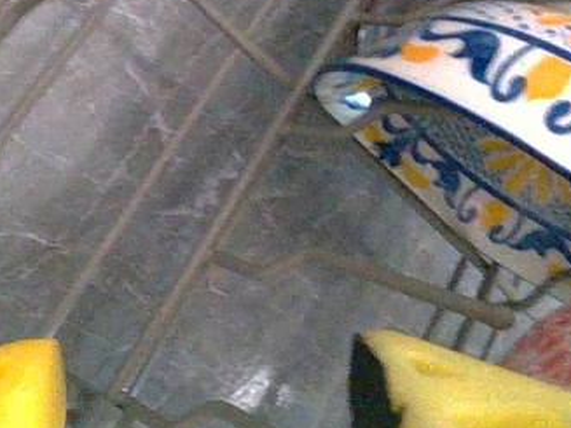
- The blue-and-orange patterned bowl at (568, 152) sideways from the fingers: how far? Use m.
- 0.071 metres to the right
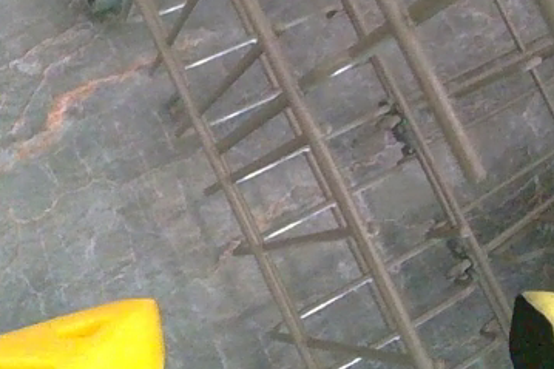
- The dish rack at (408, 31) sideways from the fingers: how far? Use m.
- 0.015 metres to the right
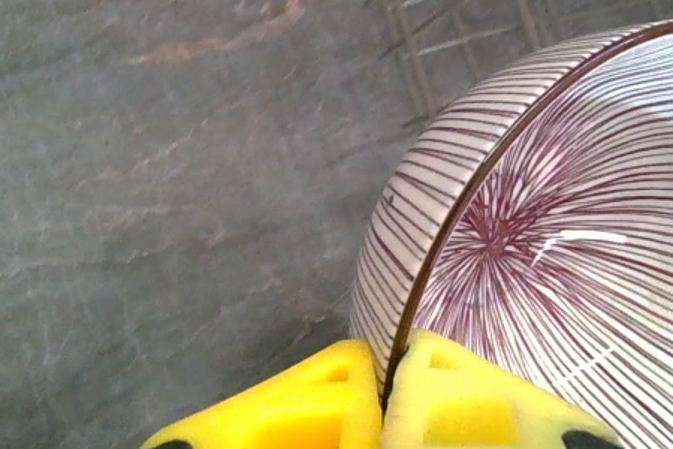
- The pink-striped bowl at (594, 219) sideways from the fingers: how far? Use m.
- 0.052 metres to the right
